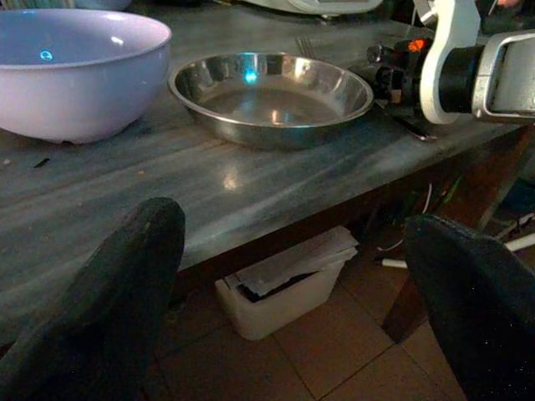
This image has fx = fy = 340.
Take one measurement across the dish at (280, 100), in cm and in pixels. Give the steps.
Actual size: about 14.0 cm
Opposite edges: (178, 98), (372, 103)
Size in pixels = sqrt((372 - 178)^2 + (103 - 98)^2) = 194 px
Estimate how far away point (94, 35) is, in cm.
26.4
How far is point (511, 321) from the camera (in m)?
0.061
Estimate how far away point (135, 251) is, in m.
0.070
